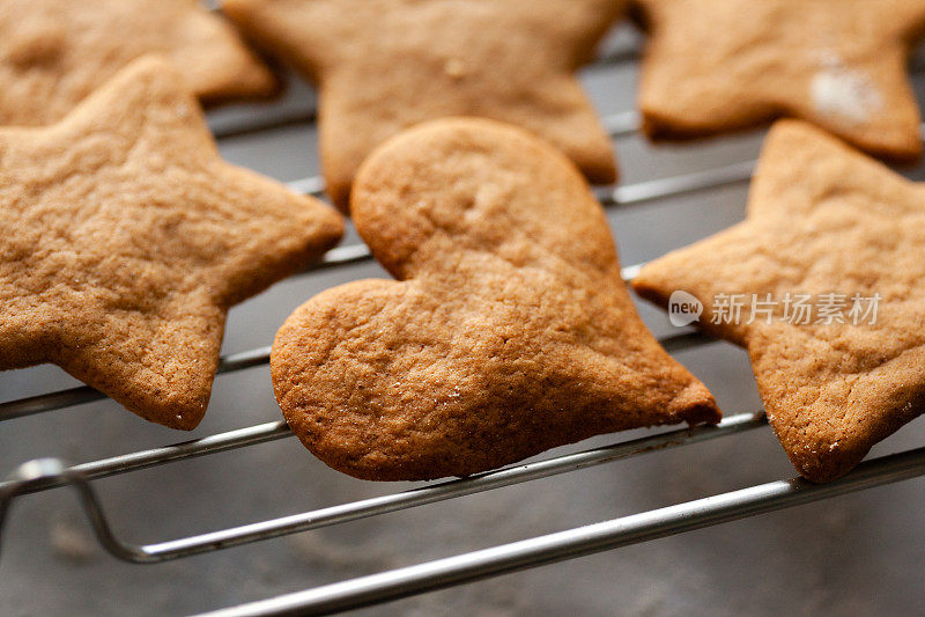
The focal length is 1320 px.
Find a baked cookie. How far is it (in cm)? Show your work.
Location: (475, 317)
Endpoints: (274, 380), (618, 272)
Size in pixels = √((618 - 274)² + (380 - 272)²) = 361 px
Physical size ≈ 5.6 cm
Depth = focal length × physical size / size in pixels = 1320 × 5.6 / 361 = 20.5 cm
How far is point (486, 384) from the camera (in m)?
0.20
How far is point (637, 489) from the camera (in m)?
0.24
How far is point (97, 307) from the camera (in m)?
0.20
